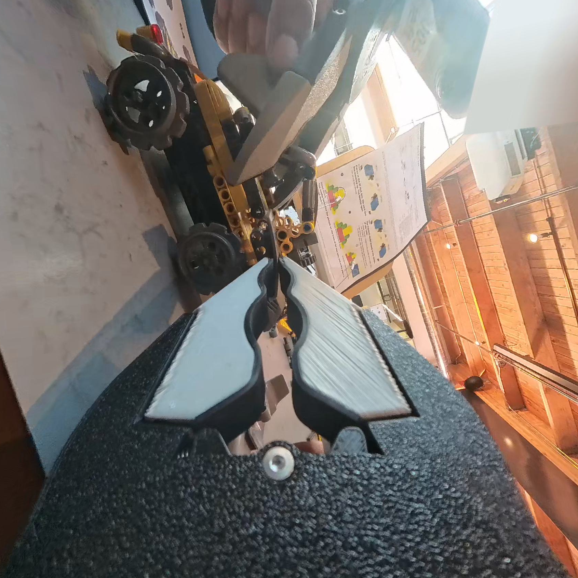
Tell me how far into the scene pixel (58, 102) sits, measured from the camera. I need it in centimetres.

10.1 centimetres, roughly.

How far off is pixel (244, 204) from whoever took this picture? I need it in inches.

I'd estimate 5.9 inches.

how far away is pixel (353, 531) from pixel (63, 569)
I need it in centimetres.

Approximately 4.3 centimetres.

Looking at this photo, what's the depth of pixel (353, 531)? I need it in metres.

About 0.044 metres.

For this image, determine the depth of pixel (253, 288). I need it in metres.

I'd estimate 0.108 metres.

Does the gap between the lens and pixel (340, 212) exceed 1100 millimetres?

no

